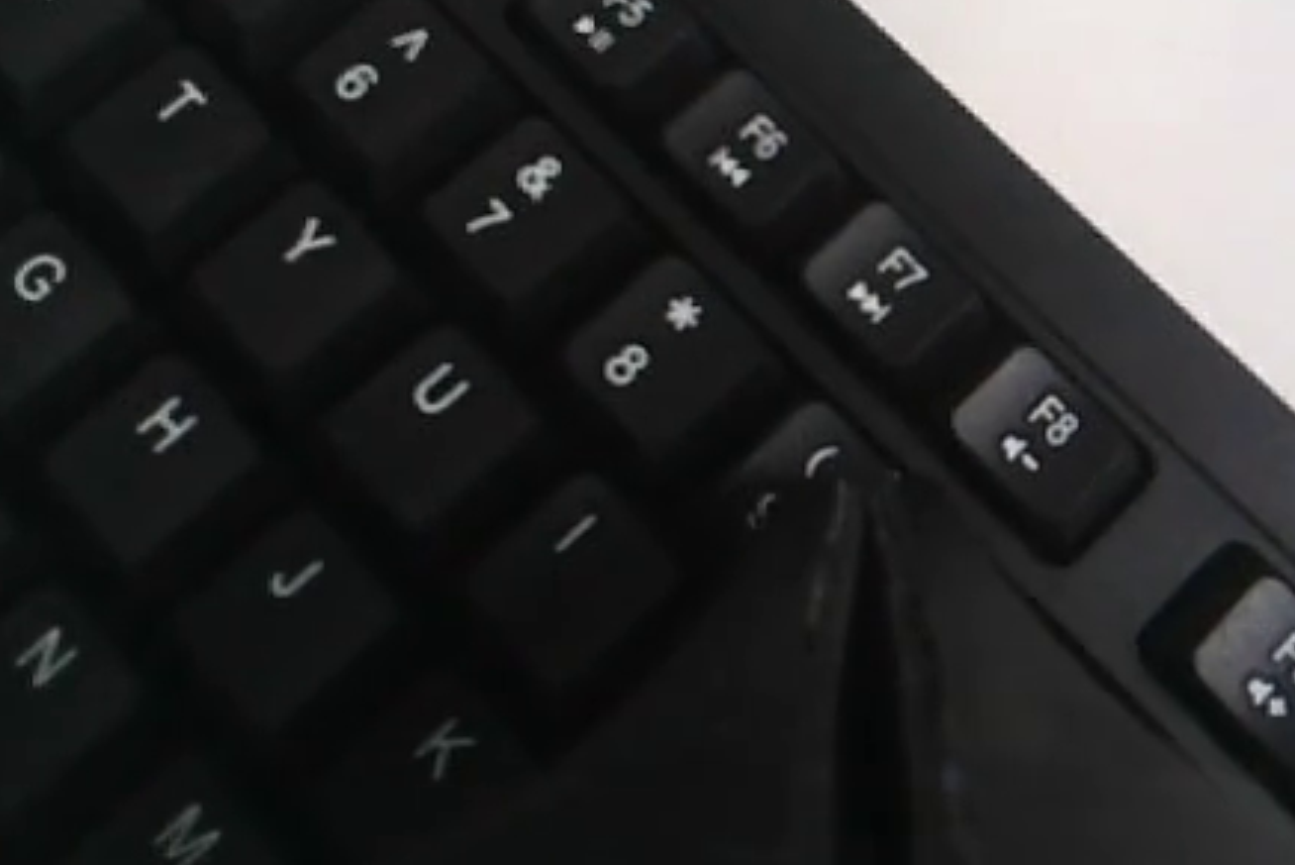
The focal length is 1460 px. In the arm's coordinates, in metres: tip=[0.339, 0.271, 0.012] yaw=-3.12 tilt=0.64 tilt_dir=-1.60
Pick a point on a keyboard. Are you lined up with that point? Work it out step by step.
Keyboard: at (420, 221)
Where the gripper would land, going straight down: (859, 665)
Error right in the image: about -0.040 m
Error up in the image: about 0.039 m
Image right, in the arm's axes = (cos(yaw), sin(yaw)) = (cos(-3.12), sin(-3.12)) = (-1.000, -0.022)
Image up, in the arm's axes = (-sin(yaw), cos(yaw)) = (0.022, -1.000)
Move = error right * image right + error up * image up = -0.040 * (-1.000, -0.022) + 0.039 * (0.022, -1.000) = (0.041, -0.038) m
Goal = tip + move = (0.339, 0.271) + (0.041, -0.038) = (0.380, 0.233) m
Distance to move = sqrt(0.041^2 + (-0.038)^2) = 0.056 m
Lined up (within 0.02 m)? 0.056 >= 0.02, so no
